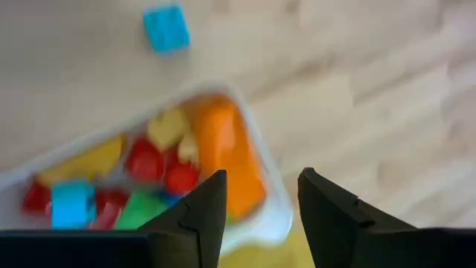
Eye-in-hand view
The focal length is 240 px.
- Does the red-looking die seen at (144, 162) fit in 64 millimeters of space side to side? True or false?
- true
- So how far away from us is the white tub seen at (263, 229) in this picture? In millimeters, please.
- It's about 210 millimeters away.
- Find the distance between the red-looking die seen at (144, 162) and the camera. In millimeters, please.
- 195 millimeters.
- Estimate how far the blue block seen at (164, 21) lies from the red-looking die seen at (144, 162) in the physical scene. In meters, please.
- Roughly 0.117 meters.
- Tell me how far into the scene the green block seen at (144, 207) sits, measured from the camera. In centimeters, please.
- Looks like 19.9 centimeters.
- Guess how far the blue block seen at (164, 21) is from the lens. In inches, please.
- 7.7 inches, roughly.
